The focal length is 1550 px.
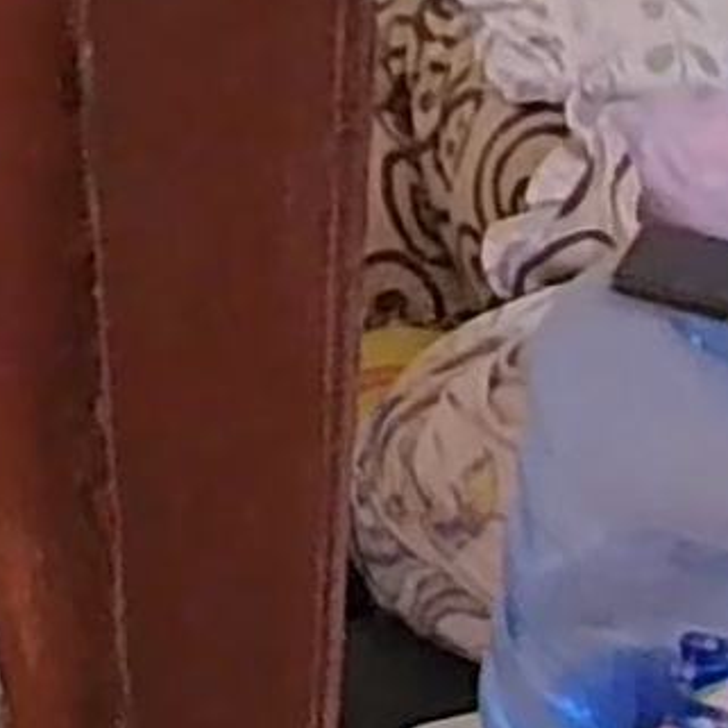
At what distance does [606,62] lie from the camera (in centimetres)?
227.3

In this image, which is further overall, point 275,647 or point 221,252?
point 275,647

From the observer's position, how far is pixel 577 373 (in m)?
0.926

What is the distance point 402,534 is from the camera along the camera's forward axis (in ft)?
4.471

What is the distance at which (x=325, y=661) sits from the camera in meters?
0.505

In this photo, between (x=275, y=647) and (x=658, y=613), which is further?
(x=658, y=613)

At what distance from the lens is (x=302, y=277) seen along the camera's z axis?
422mm

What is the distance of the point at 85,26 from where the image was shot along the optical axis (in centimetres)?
38.1

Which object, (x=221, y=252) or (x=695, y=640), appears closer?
(x=221, y=252)

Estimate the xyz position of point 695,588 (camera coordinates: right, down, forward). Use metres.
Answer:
(0.193, 0.131, 0.906)

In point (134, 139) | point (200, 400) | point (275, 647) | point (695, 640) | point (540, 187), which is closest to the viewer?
point (134, 139)

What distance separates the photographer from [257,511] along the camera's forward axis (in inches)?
18.03

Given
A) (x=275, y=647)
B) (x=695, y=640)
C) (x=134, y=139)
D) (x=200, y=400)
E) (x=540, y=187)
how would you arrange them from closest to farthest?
1. (x=134, y=139)
2. (x=200, y=400)
3. (x=275, y=647)
4. (x=695, y=640)
5. (x=540, y=187)

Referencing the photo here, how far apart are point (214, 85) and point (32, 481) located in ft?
0.467

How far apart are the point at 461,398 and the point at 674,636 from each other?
1.477ft

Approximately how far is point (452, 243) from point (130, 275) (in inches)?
58.73

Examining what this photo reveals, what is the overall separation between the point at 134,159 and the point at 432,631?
1013mm

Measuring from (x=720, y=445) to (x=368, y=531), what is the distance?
538mm

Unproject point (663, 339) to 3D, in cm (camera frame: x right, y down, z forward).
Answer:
(17.2, -1.3, 91.5)

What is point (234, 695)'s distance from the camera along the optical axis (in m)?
0.496

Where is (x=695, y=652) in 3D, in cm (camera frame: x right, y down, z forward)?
(19.5, 16.9, 91.0)

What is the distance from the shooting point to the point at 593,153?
161.8cm

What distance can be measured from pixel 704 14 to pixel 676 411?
1726 mm
